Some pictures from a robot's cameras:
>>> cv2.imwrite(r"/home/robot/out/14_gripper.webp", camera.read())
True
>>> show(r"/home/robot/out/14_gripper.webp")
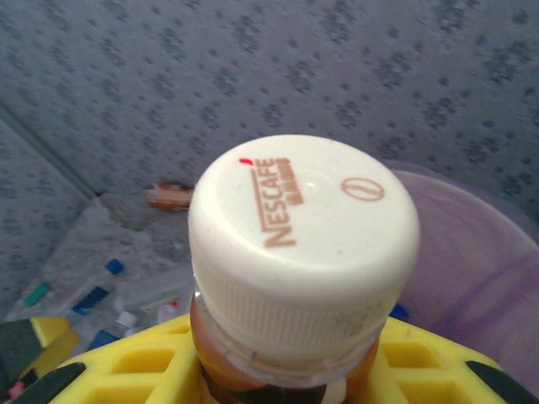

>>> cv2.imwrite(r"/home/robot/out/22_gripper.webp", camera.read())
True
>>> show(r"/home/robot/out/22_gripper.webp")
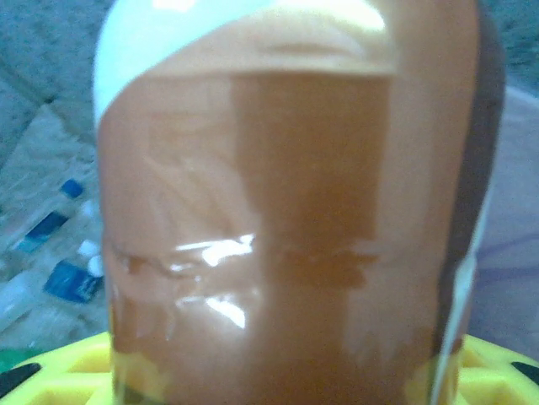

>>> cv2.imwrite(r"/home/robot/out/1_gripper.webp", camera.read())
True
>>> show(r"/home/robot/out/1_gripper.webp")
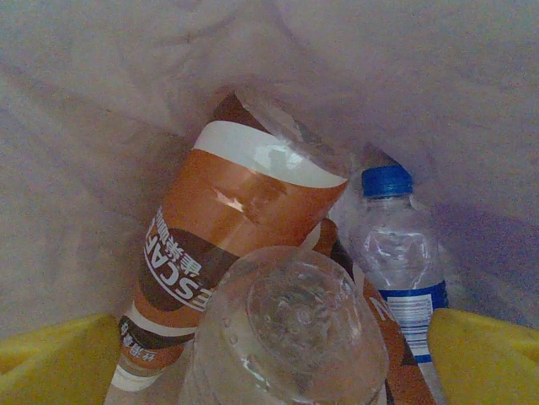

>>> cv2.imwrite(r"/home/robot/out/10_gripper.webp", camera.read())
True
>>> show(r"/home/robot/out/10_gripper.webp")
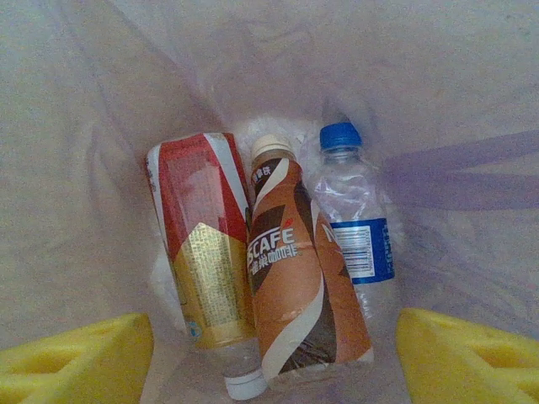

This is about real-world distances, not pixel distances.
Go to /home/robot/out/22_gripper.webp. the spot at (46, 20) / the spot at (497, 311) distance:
0.71 meters.
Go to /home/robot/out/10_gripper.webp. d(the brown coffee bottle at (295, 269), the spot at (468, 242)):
0.10 meters.
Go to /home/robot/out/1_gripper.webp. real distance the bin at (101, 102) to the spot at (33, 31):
0.03 meters.
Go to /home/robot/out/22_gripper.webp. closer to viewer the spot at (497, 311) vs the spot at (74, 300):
The spot at (497, 311).
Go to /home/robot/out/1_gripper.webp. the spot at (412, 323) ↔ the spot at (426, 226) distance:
0.06 meters.
